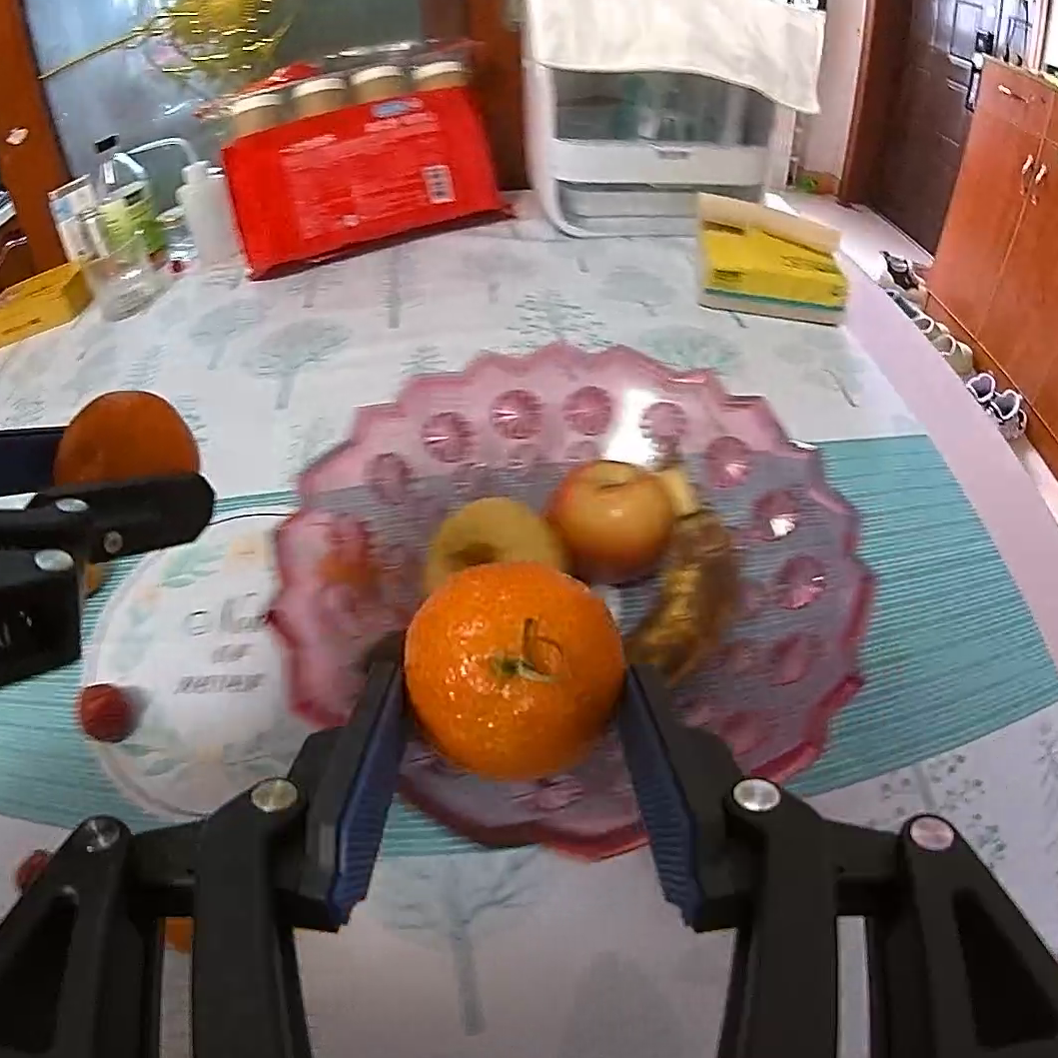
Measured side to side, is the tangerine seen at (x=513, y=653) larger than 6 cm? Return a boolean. false
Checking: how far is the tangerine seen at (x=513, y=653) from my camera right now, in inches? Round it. 4 in
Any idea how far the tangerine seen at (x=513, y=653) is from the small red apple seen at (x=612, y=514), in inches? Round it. 7 in
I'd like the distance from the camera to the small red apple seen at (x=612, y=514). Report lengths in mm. 281 mm
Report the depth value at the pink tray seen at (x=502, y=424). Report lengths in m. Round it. 0.35 m
